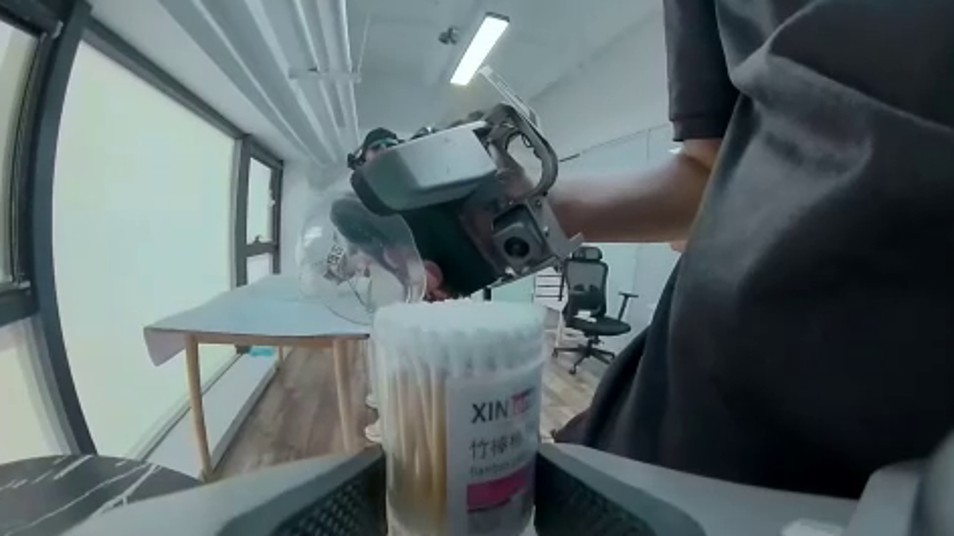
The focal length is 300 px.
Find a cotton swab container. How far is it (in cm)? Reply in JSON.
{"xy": [455, 429], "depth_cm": 7.4}
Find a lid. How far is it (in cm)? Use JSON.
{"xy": [320, 261], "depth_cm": 13.0}
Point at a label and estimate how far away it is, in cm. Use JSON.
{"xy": [496, 441], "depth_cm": 7.6}
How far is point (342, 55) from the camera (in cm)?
128.2
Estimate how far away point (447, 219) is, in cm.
20.1
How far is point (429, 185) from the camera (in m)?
0.126
